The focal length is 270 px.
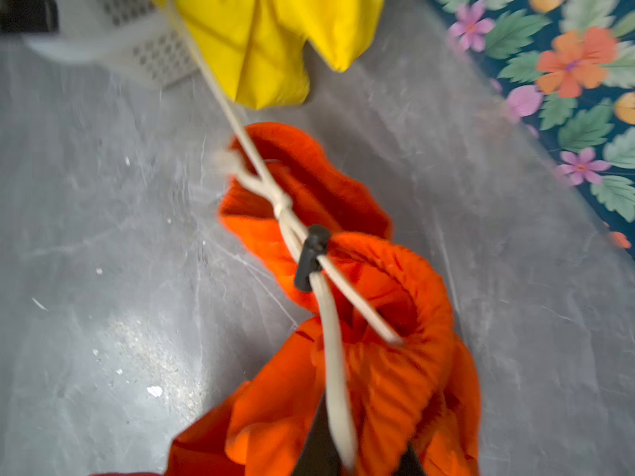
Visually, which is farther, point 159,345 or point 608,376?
point 608,376

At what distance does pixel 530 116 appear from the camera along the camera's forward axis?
347mm

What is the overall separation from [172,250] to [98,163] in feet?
0.36

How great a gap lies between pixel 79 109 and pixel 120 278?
0.17 m

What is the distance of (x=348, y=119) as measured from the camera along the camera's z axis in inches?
12.63

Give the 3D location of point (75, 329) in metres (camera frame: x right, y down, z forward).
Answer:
(-0.220, 0.078, 0.285)

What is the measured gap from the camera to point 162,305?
0.954 ft

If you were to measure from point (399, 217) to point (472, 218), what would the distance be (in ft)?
0.33

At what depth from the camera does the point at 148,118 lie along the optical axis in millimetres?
306

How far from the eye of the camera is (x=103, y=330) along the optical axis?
0.29 m

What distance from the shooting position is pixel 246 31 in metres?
0.22

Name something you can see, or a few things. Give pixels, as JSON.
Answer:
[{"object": "black cord lock", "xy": [310, 257]}]

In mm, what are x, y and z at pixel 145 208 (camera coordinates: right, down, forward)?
(-172, -29, 298)

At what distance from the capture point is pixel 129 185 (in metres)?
0.30

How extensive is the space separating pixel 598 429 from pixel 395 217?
0.38 meters

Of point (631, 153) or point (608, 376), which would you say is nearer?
point (631, 153)

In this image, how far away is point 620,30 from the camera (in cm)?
22.5

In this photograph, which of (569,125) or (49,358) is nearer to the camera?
(49,358)
